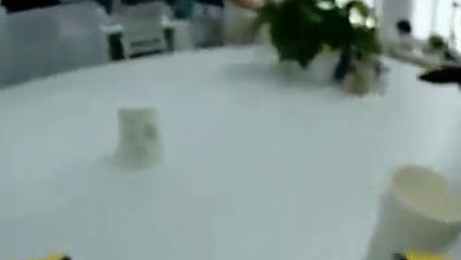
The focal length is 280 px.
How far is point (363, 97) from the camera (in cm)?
73.5
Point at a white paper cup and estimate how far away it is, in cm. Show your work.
Position in the image: (138, 145)
Edge pixels: (119, 137), (159, 137)
Span in pixels = 159 - 119 = 40 px
Real span ≈ 5.4 cm
Depth = focal length * real span / span in pixels = 280 * 5.4 / 40 = 37.8 cm
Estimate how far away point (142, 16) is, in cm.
271.2
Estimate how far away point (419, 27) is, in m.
4.132
